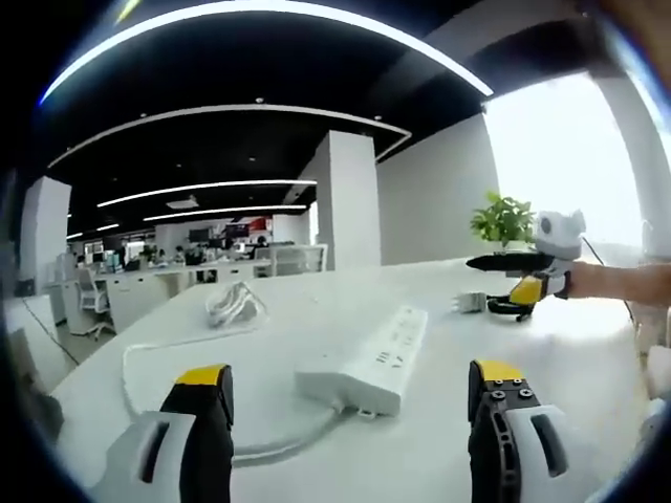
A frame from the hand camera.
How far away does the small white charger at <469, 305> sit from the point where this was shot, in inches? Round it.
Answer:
14 inches
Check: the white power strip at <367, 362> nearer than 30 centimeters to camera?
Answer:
Yep
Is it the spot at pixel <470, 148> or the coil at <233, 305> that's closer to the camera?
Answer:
The coil at <233, 305>
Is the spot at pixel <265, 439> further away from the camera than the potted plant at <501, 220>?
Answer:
Nope
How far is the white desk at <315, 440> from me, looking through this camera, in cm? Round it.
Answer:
11 centimeters
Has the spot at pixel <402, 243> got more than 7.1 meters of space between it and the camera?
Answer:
Nope
